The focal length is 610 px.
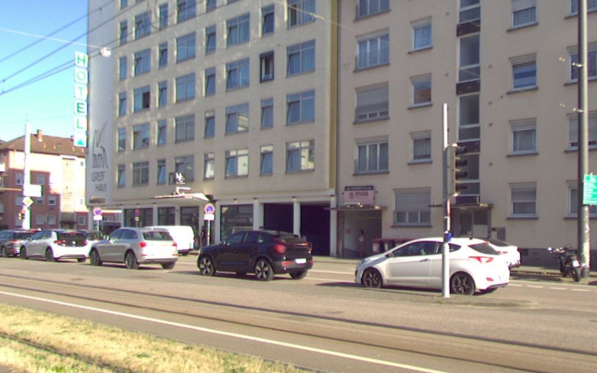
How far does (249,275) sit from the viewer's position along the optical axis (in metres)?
19.7

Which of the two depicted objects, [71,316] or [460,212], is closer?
[71,316]

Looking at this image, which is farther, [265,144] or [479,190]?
[265,144]

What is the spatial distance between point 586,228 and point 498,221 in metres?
5.87

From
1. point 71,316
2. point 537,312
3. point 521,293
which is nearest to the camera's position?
point 71,316

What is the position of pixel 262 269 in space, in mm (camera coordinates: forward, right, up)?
(19022, -1108, -2524)

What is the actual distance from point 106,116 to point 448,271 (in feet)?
140

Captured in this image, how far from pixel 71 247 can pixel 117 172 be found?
71.0 ft

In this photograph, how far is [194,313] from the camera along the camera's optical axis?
11431mm

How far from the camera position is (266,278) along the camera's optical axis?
19.2 meters

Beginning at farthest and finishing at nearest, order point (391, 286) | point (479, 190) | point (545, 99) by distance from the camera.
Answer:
1. point (479, 190)
2. point (545, 99)
3. point (391, 286)

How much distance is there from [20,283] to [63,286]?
1955 millimetres

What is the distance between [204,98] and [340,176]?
43.4 feet

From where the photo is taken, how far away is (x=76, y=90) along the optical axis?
2120 inches

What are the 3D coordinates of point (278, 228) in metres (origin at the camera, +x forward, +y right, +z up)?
(39.55, -1.28, -2.68)

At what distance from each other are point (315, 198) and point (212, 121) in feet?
40.8

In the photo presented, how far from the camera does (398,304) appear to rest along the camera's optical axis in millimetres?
13325

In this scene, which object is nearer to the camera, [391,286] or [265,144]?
[391,286]

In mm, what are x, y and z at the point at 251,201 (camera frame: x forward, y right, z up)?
(38583, -2900, -902)

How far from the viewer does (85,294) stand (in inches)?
595

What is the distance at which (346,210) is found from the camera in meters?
32.1

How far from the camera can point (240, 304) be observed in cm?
1275

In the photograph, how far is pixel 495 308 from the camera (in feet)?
41.1
